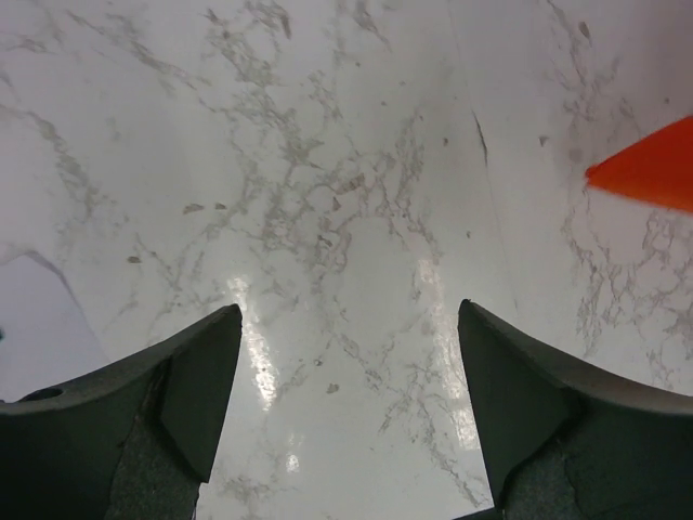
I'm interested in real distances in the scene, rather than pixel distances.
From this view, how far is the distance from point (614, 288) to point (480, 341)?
31.1 centimetres

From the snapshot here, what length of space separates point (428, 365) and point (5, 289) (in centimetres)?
34.0

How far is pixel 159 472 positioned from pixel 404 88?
330mm

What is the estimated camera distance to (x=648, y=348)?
1.224 ft

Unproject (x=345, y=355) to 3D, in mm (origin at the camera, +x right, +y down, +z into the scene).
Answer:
(-6, 78, 350)

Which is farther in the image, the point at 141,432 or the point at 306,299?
the point at 306,299

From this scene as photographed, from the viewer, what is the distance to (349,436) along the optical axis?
0.35m

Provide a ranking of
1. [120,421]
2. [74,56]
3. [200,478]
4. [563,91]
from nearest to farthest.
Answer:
[120,421] → [200,478] → [74,56] → [563,91]

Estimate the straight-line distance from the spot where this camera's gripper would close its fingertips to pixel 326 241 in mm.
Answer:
201

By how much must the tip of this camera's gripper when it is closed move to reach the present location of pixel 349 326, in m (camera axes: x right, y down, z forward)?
(-0.001, 0.035, 0.201)

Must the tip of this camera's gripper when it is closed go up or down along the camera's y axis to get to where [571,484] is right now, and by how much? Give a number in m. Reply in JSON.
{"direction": "down", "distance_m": 0.020}

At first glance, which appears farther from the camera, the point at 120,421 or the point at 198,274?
the point at 198,274

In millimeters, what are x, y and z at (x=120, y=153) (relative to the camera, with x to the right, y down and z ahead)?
(-182, -85, 330)

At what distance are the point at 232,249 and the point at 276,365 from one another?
3.96 inches

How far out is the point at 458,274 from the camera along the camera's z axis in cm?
35.6

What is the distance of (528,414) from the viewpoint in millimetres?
90

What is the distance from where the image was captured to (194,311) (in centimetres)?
33.9

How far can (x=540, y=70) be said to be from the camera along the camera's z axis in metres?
0.36

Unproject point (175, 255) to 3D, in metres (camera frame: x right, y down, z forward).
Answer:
(-0.140, -0.005, 0.336)

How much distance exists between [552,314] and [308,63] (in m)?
0.29

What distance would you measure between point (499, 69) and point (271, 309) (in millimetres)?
275

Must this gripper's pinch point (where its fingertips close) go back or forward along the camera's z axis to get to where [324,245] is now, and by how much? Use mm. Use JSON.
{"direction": "forward", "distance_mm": 196}

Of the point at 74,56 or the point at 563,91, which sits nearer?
the point at 74,56

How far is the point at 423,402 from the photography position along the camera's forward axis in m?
0.36

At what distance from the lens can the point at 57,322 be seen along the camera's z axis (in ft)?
1.08

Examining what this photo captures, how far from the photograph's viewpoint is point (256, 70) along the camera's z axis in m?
0.34

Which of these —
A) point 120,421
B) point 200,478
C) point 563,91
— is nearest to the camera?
point 120,421
